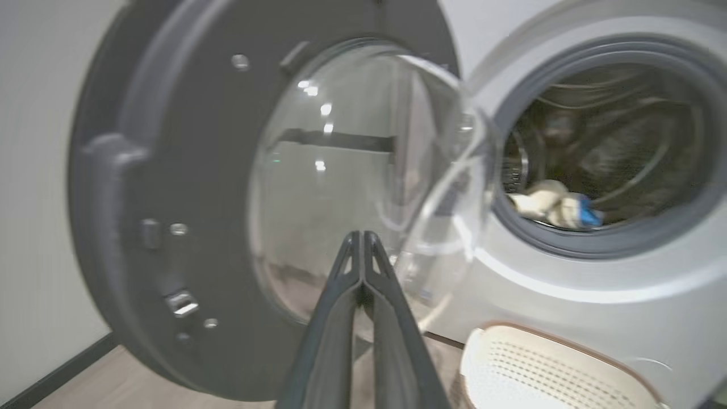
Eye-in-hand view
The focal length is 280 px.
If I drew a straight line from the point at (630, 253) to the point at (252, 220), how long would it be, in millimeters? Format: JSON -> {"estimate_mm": 577}
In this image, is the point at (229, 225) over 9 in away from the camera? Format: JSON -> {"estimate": false}
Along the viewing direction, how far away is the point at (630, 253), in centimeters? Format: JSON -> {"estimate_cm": 43.2}
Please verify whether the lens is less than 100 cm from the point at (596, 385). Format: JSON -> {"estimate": true}
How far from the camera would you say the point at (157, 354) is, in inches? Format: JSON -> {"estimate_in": 5.4}
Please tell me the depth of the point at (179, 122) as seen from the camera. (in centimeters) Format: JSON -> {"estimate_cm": 13.0}
